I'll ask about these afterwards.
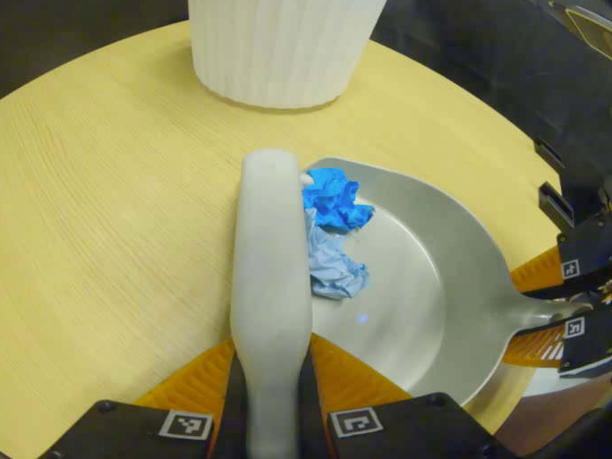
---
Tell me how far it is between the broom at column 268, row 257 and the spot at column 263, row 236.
about 1.2 centimeters
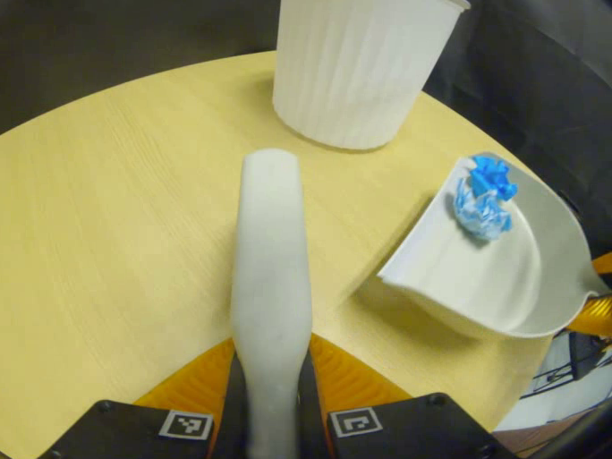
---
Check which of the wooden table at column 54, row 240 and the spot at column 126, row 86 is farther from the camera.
the spot at column 126, row 86
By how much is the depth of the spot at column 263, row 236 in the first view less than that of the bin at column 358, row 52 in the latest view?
8.9 centimeters
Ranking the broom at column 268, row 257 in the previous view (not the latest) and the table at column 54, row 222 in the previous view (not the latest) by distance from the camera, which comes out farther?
the table
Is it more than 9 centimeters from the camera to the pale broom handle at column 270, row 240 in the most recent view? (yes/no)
yes
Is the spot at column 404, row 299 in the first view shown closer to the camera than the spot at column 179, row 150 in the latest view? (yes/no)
yes
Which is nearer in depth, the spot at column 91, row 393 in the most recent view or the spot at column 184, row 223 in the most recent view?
the spot at column 91, row 393 in the most recent view
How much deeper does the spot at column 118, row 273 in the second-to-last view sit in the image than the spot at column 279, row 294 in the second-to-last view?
about 3.7 centimeters
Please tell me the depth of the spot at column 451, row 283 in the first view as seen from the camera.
about 20.7 centimeters
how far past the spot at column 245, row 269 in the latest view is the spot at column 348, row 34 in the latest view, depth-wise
about 8.3 centimeters
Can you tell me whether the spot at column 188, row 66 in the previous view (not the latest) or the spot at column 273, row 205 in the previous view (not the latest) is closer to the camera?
the spot at column 273, row 205 in the previous view (not the latest)
